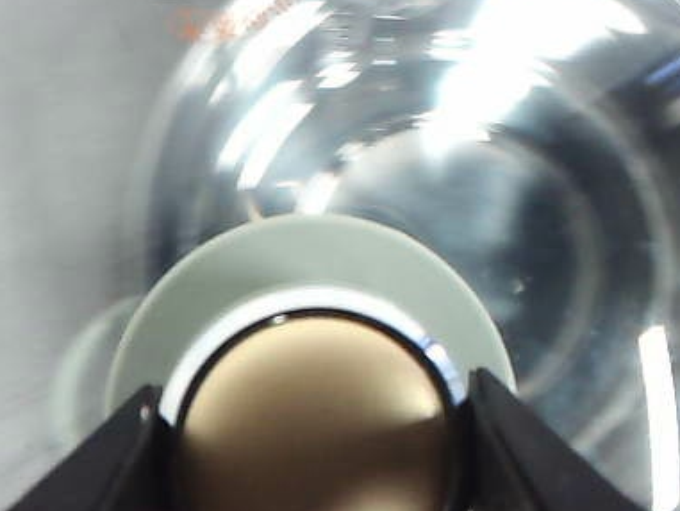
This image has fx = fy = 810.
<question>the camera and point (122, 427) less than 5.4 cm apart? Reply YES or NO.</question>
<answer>NO</answer>
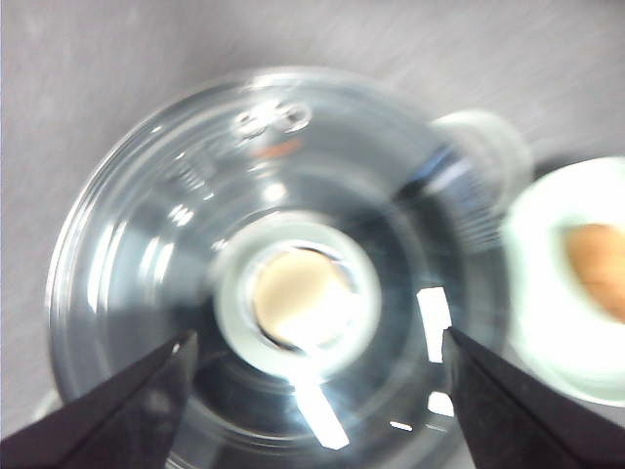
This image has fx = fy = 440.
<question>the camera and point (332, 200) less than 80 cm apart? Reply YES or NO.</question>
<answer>YES</answer>
